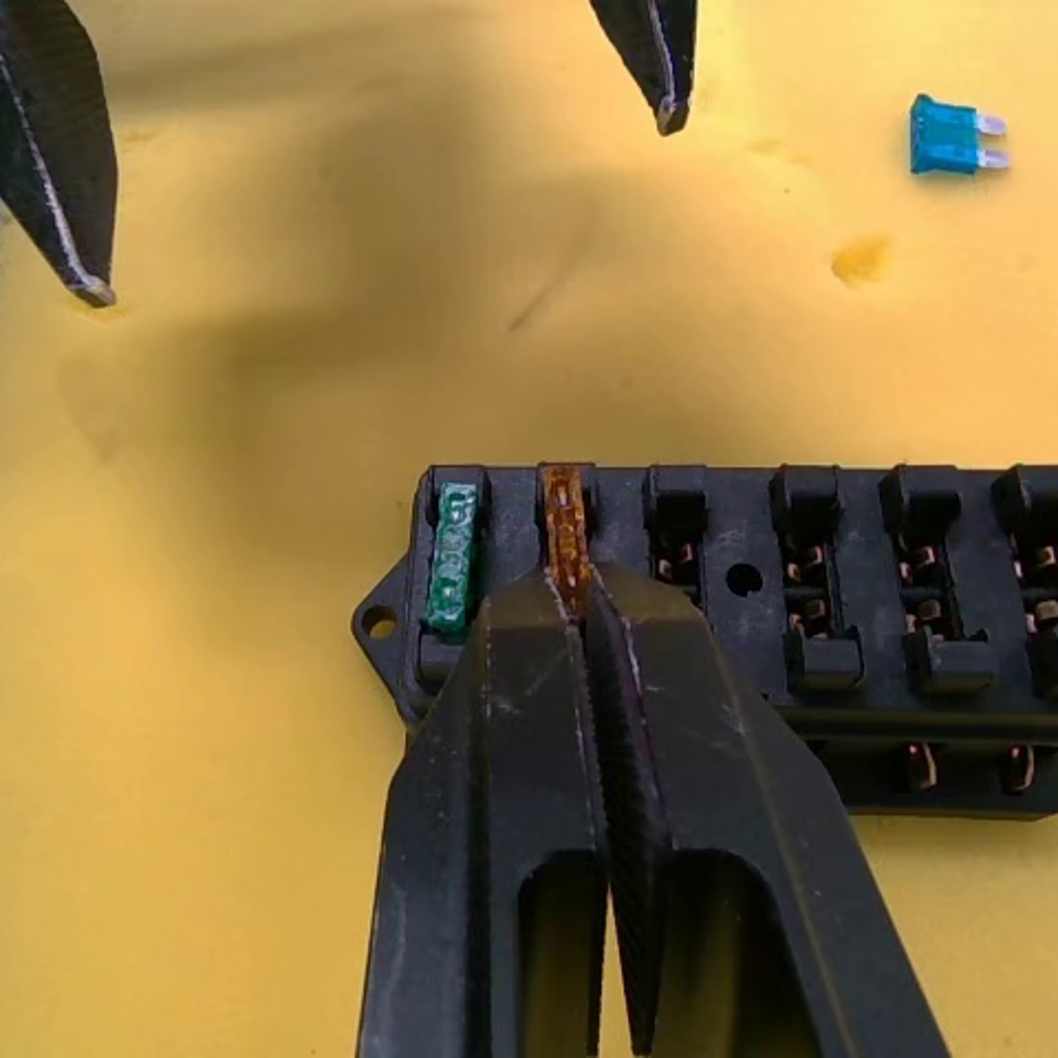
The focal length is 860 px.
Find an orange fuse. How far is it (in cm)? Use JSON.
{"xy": [558, 519], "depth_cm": 11.6}
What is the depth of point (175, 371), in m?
0.17
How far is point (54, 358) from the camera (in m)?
0.18
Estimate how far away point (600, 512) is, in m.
0.12
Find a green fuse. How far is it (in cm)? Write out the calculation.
Pixel: (450, 565)
Opposite edges: (444, 635), (463, 484)
Span in the image = √((463 - 444)² + (635 - 484)²) = 152 px
True span ≈ 2.1 cm
Depth = focal length × true span / span in the image = 860 × 2.1 / 152 = 11.9 cm
